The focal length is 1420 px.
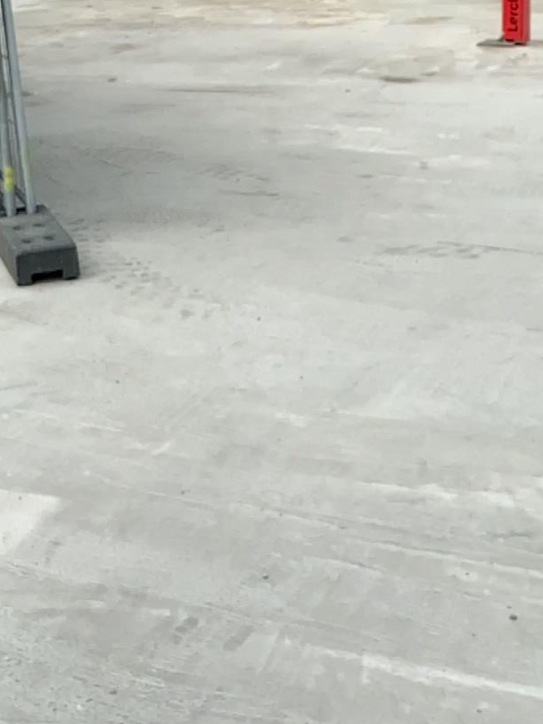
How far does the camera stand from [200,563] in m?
3.39

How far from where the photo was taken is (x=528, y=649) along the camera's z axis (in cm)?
303

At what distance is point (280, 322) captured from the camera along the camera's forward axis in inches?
195

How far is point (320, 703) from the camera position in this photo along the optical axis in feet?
9.39

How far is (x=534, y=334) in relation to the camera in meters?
4.82

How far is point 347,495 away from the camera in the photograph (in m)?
3.71

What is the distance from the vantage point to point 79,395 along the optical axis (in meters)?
4.36

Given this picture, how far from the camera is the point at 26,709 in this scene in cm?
285
